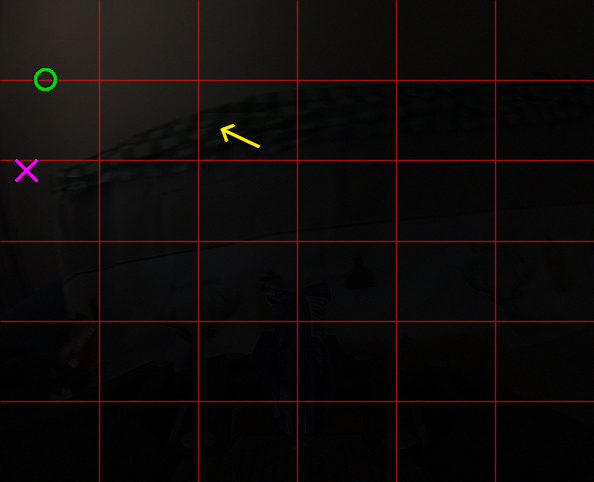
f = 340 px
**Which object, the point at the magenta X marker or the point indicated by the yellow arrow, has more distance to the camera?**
The point at the magenta X marker

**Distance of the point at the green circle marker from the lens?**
0.740 m

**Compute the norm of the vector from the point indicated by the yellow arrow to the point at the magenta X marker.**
0.731 m

